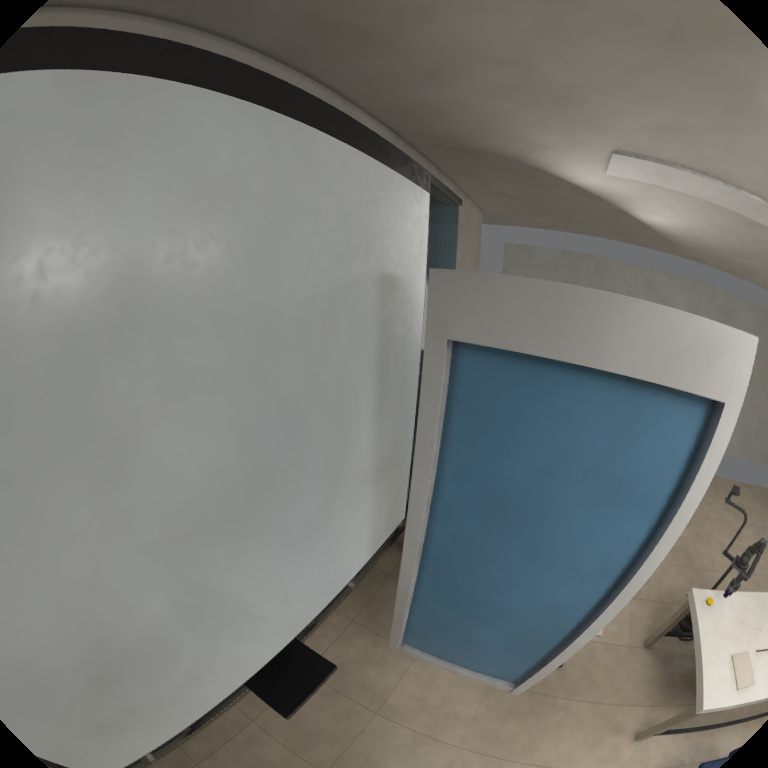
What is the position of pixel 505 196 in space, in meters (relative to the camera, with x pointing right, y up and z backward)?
(1.204, 1.858, -2.491)

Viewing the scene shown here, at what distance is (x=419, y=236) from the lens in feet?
3.127

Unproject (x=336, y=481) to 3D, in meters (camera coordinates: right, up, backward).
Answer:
(-0.135, -0.276, -0.834)

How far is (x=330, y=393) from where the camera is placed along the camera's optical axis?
2.406 feet

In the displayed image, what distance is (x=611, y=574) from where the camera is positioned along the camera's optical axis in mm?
658

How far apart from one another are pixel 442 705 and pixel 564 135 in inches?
143.02

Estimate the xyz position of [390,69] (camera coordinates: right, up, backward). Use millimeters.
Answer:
(27, 1306, -797)

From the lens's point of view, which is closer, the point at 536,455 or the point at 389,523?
the point at 536,455

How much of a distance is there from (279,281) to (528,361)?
578 mm

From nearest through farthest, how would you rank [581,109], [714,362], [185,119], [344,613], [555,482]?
[185,119] < [714,362] < [555,482] < [581,109] < [344,613]

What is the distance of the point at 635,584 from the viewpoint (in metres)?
0.575

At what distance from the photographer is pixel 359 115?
1.166 m

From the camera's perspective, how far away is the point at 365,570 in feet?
6.469

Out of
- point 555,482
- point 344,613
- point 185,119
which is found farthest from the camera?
point 344,613

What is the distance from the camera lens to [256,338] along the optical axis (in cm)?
51.1

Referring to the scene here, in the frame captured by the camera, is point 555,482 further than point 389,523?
No

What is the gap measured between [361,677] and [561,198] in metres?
4.279

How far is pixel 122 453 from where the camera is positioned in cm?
32.2

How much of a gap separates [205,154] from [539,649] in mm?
1875

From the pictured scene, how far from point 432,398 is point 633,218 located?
10.175ft

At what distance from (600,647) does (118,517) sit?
320.2 centimetres

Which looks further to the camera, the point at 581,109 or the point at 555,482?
the point at 581,109

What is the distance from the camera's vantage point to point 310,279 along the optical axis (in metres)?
0.591
